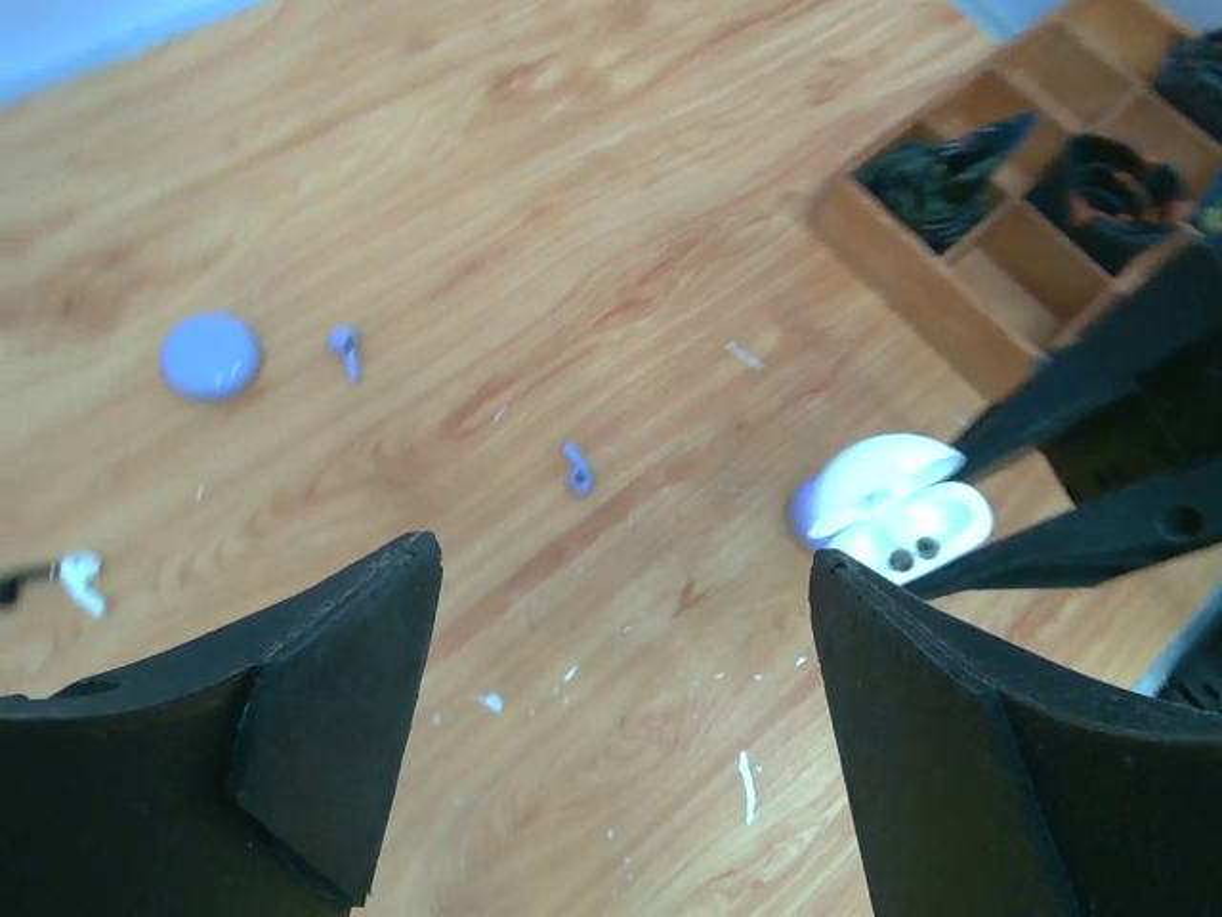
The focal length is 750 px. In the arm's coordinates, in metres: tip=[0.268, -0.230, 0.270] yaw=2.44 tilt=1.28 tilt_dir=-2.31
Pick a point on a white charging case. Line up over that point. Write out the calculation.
White charging case: pixel (884, 505)
Going straight down, the gripper lands at: (565, 696)
Gap right in the image: about 0.081 m
Gap up in the image: about 0.034 m
Image right, in the arm's axes = (cos(yaw), sin(yaw)) = (cos(2.44), sin(2.44)) = (-0.764, 0.645)
Image up, in the arm's axes = (-sin(yaw), cos(yaw)) = (-0.645, -0.764)
Move = gap right * image right + gap up * image up = 0.081 * (-0.764, 0.645) + 0.034 * (-0.645, -0.764) = (-0.084, 0.026) m
Target = tip + move = (0.268, -0.230) + (-0.084, 0.026) = (0.184, -0.204) m
Distance to move = sqrt((-0.084)^2 + 0.026^2) = 0.088 m
Lined up to begin with (within 0.02 m)? 0.088 >= 0.02, so no
